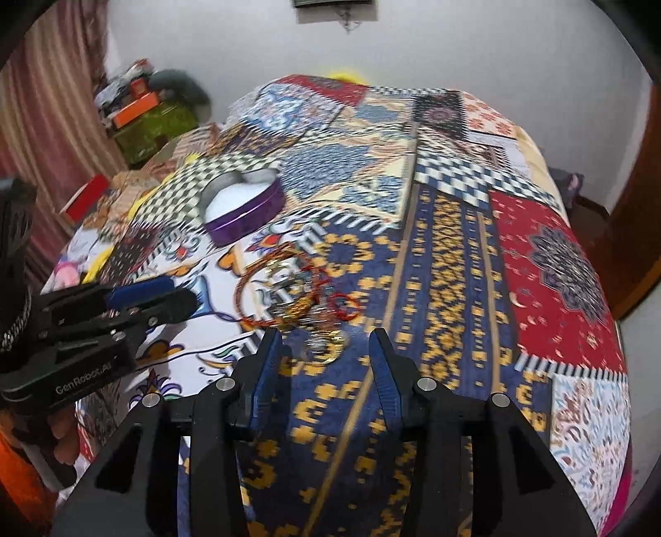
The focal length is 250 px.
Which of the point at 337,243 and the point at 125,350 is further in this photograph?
the point at 337,243

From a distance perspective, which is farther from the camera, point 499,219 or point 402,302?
point 499,219

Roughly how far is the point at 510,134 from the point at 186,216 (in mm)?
693

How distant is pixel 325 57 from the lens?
101.1 centimetres

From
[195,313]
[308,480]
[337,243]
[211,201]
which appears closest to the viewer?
[308,480]

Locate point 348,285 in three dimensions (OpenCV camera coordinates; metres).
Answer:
(0.016, 0.008, 0.159)

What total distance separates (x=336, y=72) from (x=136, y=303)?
4.833ft

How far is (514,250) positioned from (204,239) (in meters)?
0.320

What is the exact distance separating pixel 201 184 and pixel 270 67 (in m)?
1.312

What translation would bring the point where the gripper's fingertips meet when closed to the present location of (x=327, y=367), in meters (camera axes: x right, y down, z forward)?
(0.002, 0.010, -0.009)

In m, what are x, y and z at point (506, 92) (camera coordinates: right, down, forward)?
(0.994, -0.972, 0.837)

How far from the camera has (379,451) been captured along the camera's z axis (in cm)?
8.1

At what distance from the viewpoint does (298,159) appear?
0.321 m

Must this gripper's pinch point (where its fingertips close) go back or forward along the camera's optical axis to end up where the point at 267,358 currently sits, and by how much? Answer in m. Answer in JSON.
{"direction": "back", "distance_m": 0.036}

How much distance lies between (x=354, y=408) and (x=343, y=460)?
0.96 inches

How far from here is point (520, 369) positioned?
10.8cm

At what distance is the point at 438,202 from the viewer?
0.217 metres

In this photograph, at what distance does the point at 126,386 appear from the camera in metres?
0.111

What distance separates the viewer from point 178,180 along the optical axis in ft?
1.139

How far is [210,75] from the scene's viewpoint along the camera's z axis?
3.798ft

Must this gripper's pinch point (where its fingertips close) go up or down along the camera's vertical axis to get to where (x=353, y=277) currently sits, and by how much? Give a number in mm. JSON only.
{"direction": "up", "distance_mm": 34}

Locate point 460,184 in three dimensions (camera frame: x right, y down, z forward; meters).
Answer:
(0.147, -0.094, 0.232)

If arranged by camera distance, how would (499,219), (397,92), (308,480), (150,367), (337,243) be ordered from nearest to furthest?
(308,480) < (150,367) < (337,243) < (499,219) < (397,92)

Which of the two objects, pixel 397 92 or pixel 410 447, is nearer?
pixel 410 447

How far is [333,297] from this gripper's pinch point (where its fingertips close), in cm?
3.3

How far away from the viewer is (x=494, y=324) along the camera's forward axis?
133mm

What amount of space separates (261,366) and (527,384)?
14.6cm
